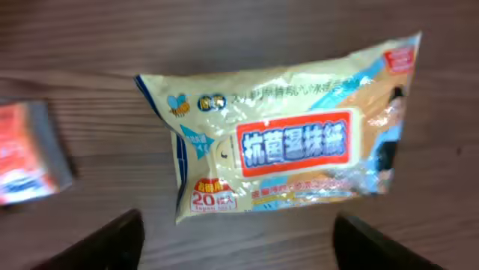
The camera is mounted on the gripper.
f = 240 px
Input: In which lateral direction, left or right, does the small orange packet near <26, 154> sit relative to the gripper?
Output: left
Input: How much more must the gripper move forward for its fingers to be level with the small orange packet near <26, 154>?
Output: 8.6 centimetres
